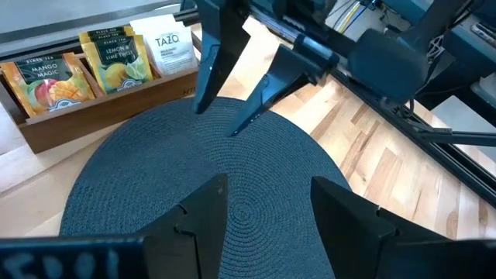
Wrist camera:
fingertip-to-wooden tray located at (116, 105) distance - 0.262 m
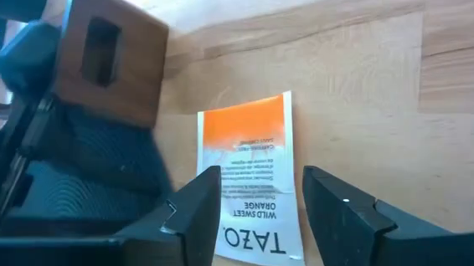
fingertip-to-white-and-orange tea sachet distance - 0.033 m
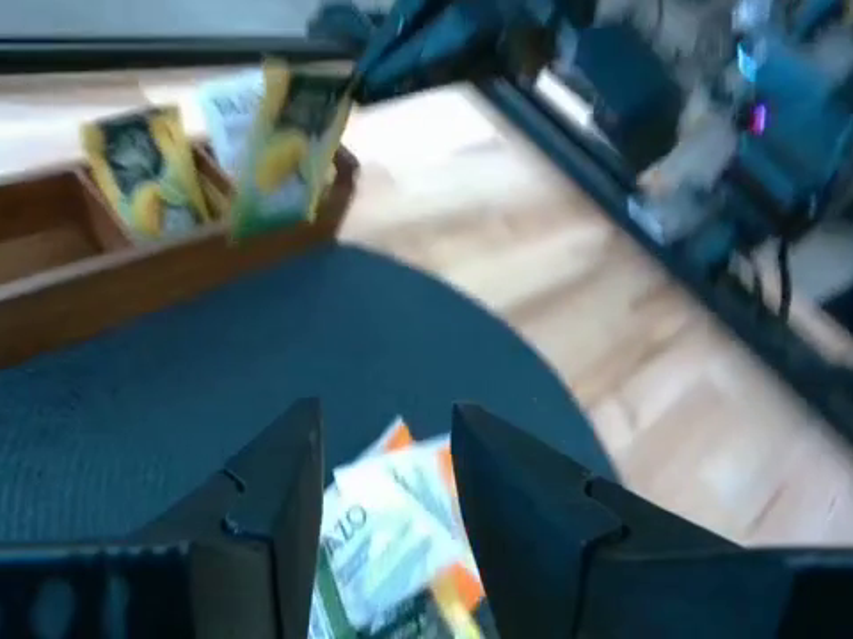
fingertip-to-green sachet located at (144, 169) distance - 0.273 m
